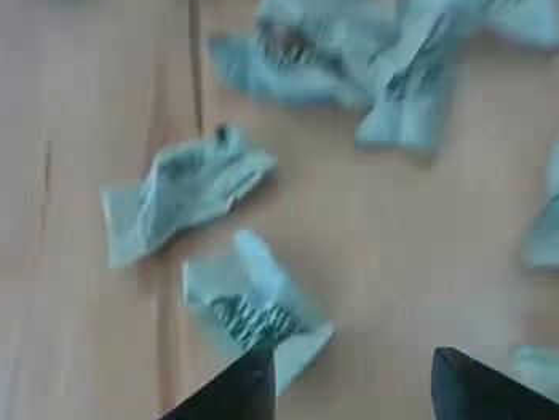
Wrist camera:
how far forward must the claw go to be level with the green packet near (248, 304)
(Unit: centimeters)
That'd be 3.9 centimeters.
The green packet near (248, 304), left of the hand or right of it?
left
